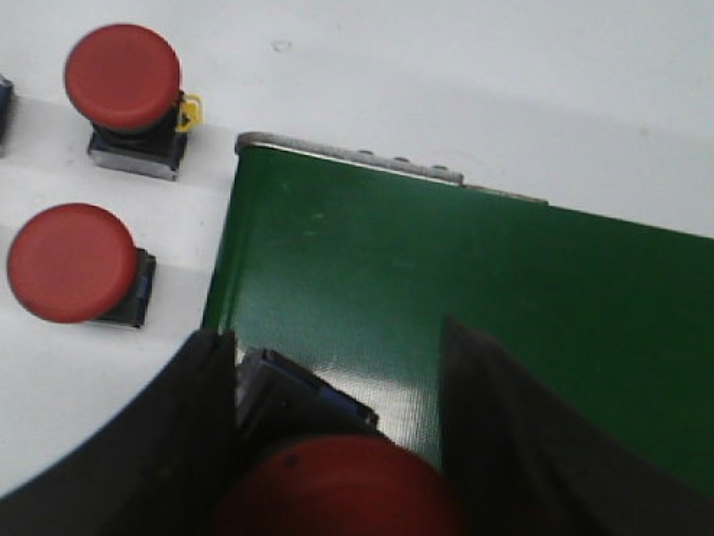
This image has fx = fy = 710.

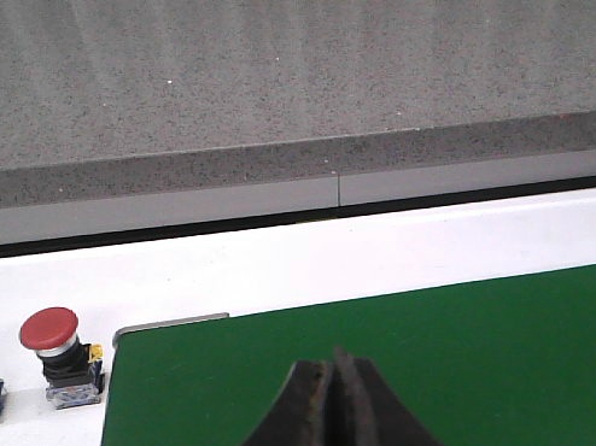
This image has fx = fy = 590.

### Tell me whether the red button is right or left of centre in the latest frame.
left

